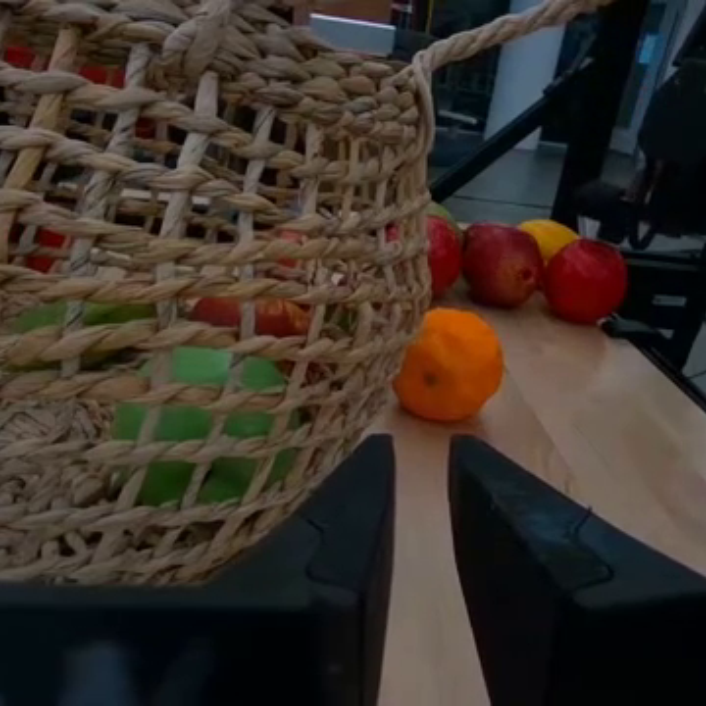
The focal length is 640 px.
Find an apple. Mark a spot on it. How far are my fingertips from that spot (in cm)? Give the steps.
Where the fingertips would meet: at (432, 471), depth: about 11.0 cm
Apple: at (501, 252), depth: about 62.9 cm
Forward = object depth - fingertip depth = 62.9 - 11.0 = 51.9 cm
Right of the fingertips: about 11.6 cm
Down from the fingertips: about -12.6 cm
Straight-line distance = sqrt(forward^2 + right^2 + down^2) = sqrt(51.9^2 + 11.6^2 + (-12.6)^2) = 54.7 cm
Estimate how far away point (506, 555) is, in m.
0.077
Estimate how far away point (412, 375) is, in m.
0.415
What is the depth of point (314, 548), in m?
0.067
